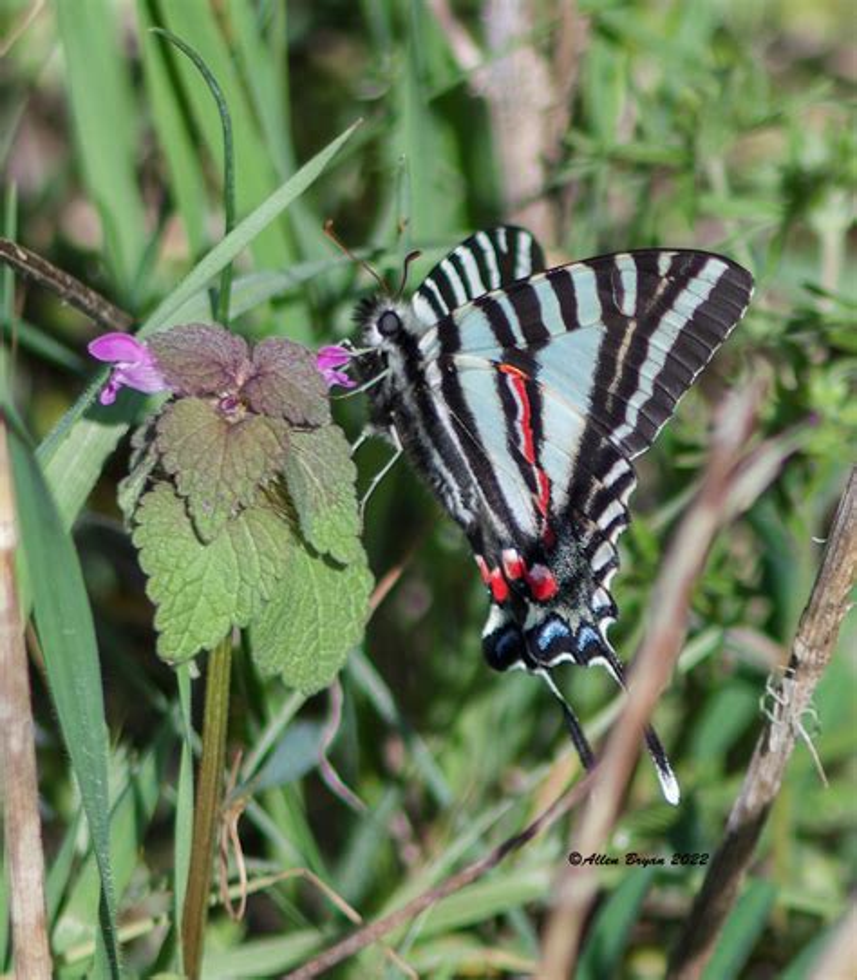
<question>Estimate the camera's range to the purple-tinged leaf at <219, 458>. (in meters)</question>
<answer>roughly 0.188m</answer>
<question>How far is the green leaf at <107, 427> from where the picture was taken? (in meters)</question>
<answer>roughly 0.214m</answer>
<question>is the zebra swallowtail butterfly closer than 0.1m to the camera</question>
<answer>no</answer>
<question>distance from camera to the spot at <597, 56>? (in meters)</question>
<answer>roughly 0.273m</answer>
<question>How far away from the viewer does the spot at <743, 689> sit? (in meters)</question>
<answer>roughly 0.259m</answer>
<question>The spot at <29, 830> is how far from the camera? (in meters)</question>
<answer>roughly 0.184m</answer>
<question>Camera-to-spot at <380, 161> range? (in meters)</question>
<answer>roughly 0.278m</answer>
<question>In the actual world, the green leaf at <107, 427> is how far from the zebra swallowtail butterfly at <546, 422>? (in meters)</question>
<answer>roughly 0.049m</answer>
